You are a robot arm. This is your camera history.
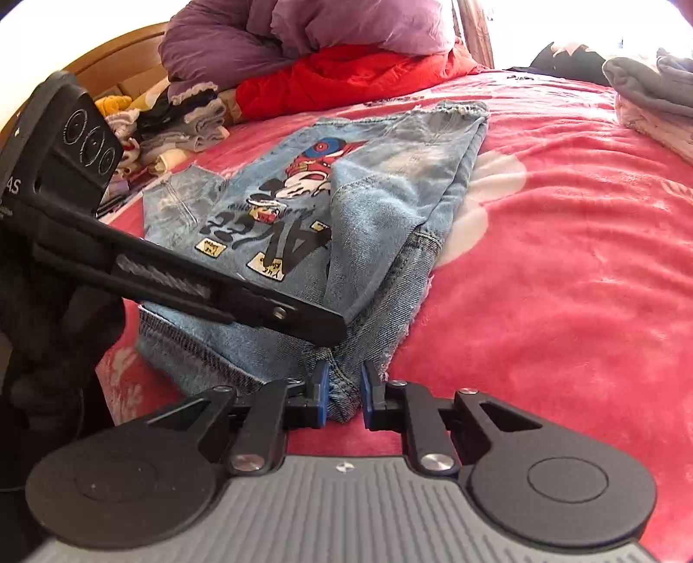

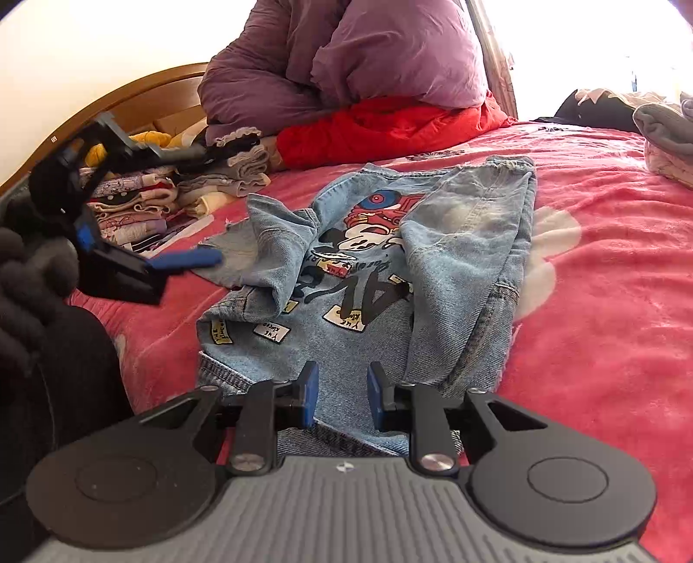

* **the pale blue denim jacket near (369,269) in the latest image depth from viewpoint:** 25.0 cm
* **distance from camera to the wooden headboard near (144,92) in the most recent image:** 95.9 cm
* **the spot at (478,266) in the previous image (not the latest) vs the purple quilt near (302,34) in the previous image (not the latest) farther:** The purple quilt near (302,34) in the previous image (not the latest)
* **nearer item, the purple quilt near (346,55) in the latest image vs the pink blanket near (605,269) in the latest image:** The pink blanket
